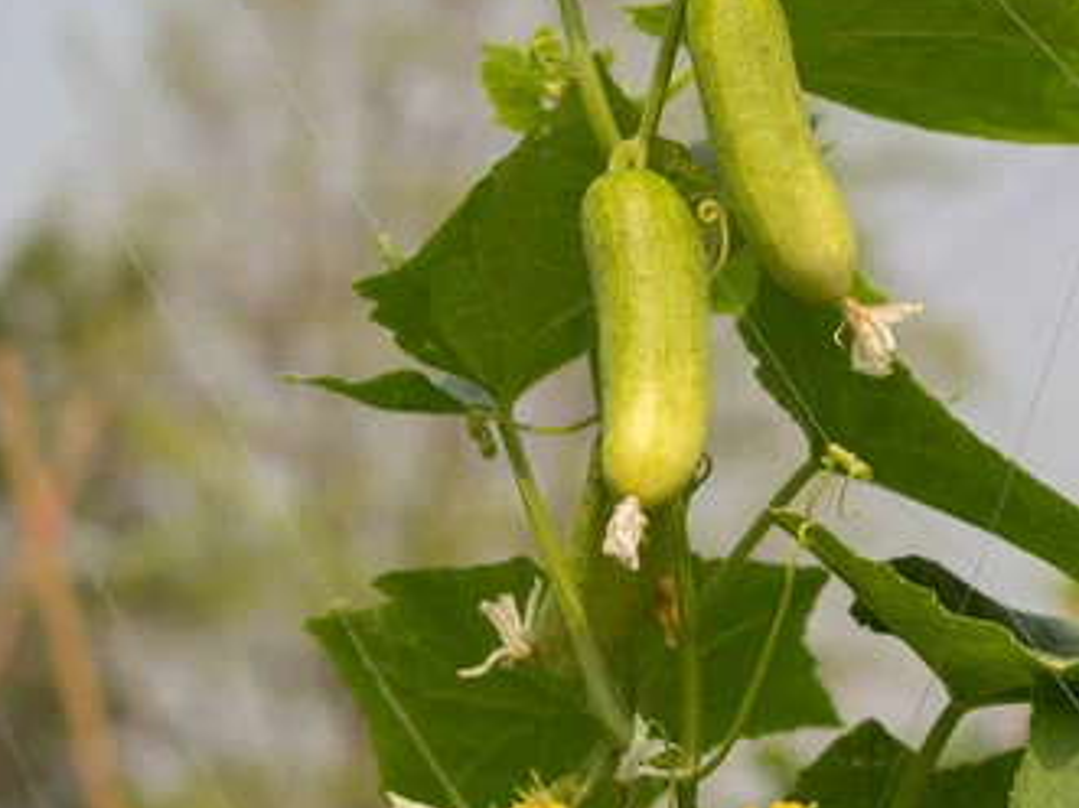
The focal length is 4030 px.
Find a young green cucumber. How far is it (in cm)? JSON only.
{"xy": [650, 333], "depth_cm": 119.3}
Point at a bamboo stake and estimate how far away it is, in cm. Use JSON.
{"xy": [79, 685], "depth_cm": 357.5}
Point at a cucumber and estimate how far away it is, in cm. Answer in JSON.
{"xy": [767, 135], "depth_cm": 120.7}
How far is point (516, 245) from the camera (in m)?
1.337
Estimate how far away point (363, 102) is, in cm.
325.7
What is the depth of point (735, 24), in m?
1.209
